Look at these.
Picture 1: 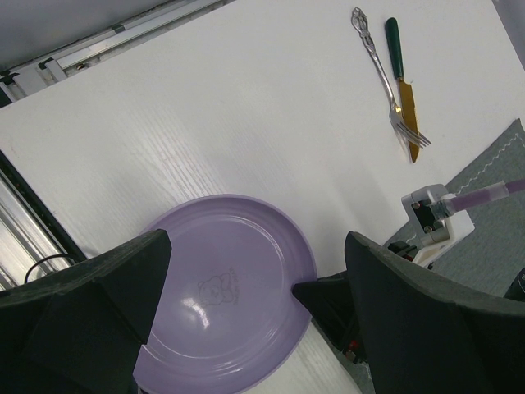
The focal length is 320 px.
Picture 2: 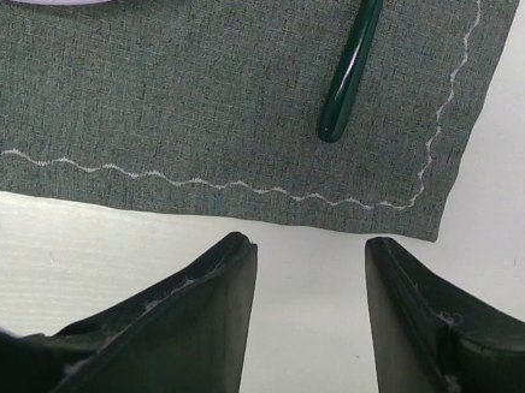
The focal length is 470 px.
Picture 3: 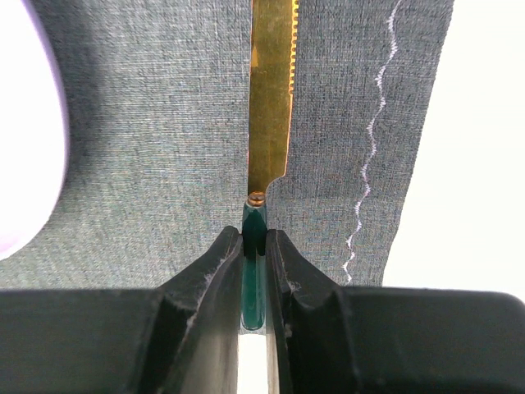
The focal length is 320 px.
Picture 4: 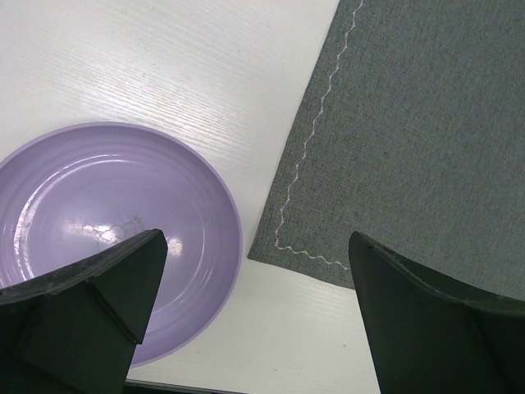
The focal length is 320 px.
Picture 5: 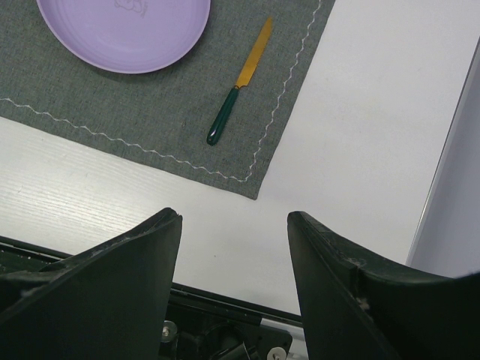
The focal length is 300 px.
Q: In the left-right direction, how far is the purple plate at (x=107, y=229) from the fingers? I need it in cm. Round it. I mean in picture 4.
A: left by 13 cm
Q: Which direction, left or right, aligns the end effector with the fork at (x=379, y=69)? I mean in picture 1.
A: right
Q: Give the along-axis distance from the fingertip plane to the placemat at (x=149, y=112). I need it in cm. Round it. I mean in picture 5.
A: 23 cm
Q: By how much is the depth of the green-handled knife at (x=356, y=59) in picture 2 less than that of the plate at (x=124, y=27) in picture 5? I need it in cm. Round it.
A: 12 cm
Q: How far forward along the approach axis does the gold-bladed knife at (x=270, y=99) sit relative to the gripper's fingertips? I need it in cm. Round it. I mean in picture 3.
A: 2 cm
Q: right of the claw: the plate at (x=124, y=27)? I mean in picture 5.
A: no
